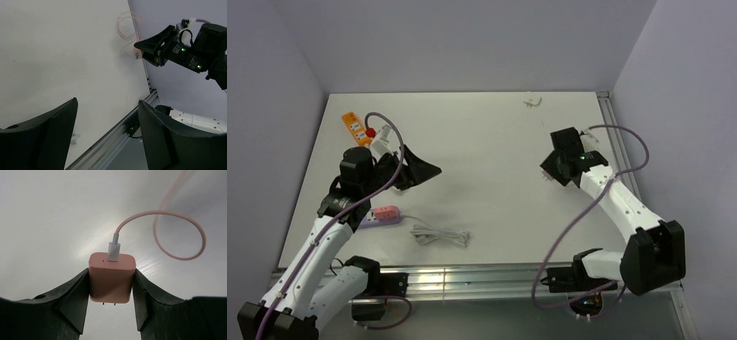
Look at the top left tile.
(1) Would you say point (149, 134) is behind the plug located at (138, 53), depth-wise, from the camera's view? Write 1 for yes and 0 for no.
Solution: 0
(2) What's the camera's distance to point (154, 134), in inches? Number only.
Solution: 3.6
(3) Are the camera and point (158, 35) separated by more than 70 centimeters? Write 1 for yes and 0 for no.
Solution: 0
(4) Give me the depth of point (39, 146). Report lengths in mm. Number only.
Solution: 75
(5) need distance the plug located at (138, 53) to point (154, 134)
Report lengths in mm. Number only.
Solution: 404
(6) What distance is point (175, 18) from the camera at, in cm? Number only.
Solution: 68.2
